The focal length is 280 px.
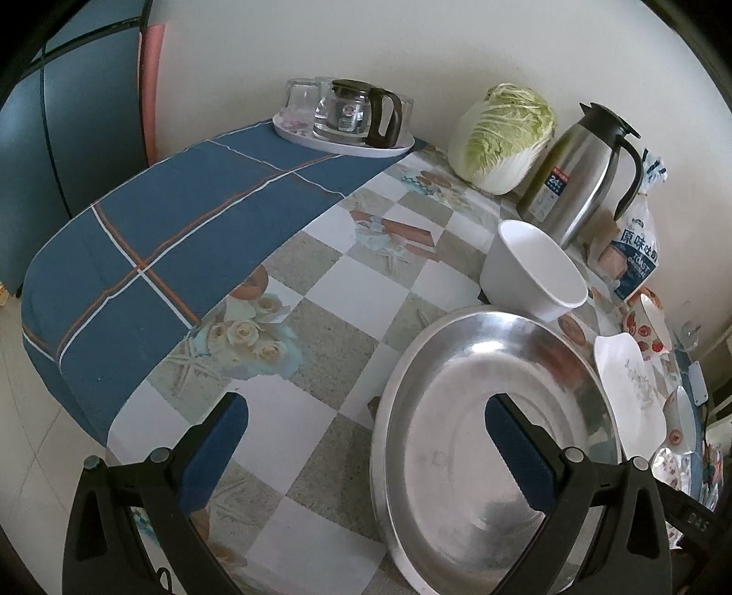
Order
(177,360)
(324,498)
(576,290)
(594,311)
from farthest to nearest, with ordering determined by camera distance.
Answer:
(594,311)
(576,290)
(177,360)
(324,498)

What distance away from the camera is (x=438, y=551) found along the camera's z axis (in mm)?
119

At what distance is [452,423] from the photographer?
6.90 inches

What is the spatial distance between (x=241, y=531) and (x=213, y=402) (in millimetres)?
79

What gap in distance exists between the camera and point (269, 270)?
8.49 inches

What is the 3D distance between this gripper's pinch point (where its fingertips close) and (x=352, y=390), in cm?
4.7

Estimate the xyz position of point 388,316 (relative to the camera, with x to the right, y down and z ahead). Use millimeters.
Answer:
(18, 2, 217)

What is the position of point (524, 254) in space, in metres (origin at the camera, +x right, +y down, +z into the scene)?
(0.179, -0.067, 0.274)

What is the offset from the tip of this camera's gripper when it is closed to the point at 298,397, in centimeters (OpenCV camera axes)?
(-4.0, 1.6, 3.3)

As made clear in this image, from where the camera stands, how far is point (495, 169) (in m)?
0.363

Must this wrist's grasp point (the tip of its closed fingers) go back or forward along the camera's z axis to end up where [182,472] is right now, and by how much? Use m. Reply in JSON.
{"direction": "back", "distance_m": 0.075}

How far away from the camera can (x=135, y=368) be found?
5.49 inches

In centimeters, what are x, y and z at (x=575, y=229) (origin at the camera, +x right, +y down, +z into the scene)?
(36.4, -14.6, 36.8)

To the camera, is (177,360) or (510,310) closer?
(177,360)

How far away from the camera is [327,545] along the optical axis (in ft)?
0.371

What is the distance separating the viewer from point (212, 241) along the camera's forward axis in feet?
0.721

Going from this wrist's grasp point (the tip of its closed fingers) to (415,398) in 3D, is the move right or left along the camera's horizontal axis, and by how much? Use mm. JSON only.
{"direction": "right", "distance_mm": 33}

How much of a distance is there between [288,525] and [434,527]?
0.085 meters

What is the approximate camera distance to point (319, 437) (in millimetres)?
152

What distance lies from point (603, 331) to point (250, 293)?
44.1cm

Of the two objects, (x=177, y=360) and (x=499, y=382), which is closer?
(x=177, y=360)

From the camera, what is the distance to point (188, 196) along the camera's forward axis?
9.86 inches

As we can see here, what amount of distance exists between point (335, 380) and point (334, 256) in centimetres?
11.3

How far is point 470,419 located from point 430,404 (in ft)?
0.108

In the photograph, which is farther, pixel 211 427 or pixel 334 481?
pixel 334 481

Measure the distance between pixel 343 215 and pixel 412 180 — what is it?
158mm

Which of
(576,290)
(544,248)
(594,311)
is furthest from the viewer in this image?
(594,311)
